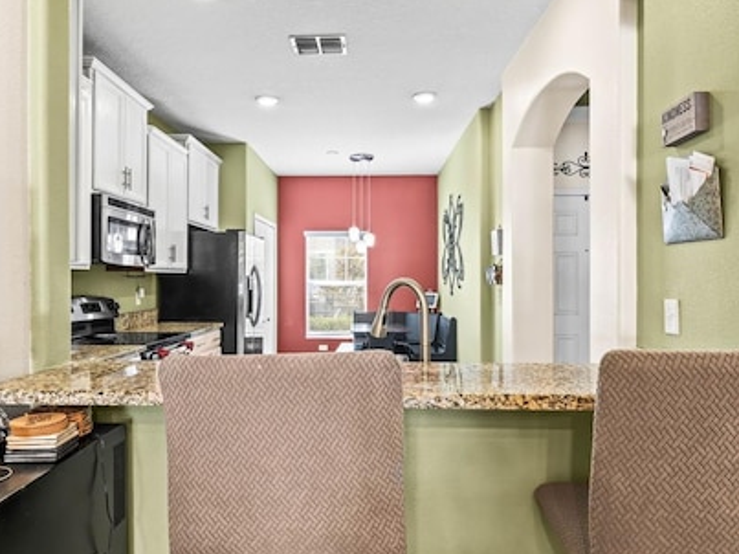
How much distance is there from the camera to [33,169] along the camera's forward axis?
1578mm

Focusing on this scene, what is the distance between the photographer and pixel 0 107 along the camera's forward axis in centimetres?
145

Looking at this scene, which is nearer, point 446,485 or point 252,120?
point 446,485

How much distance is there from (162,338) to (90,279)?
72 centimetres

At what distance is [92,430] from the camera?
1.48m

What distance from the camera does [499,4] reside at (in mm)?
3016

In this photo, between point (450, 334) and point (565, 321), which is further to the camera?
point (450, 334)

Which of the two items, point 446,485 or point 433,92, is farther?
point 433,92

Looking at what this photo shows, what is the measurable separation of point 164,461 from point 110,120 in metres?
2.50

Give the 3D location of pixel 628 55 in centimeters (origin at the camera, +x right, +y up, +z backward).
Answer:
(92, 79, -224)

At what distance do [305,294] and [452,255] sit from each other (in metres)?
1.95

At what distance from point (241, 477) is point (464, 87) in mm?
3661

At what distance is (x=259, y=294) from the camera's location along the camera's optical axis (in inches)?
237

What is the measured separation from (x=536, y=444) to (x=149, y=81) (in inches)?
139

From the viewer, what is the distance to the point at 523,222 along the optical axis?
3805 mm

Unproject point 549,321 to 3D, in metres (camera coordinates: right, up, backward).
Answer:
(1.09, -0.28, -3.80)

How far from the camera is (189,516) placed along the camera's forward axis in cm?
110

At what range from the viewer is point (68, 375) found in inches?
60.9

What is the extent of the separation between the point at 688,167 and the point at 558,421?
88 cm

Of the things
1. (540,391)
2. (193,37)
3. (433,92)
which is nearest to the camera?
(540,391)

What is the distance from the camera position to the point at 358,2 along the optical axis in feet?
9.69

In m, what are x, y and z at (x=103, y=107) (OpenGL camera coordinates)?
(-1.47, 0.94, -3.34)

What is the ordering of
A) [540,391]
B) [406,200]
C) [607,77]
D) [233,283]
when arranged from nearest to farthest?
[540,391] < [607,77] < [233,283] < [406,200]
